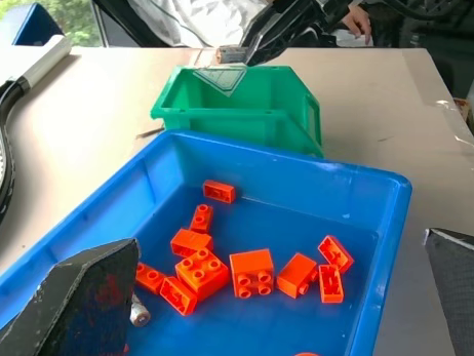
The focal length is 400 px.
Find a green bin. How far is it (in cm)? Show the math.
Location: (195, 97)
Endpoints: (165, 86), (319, 114)
Apparent size = sqrt((319 - 165)^2 + (114 - 86)^2) = 157 px
Real size ≈ 16.3 cm
Depth = focal length * real size / apparent size = 400 * 16.3 / 157 = 41.5 cm
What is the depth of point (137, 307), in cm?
28.1
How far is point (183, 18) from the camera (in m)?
0.875
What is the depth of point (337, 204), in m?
0.335
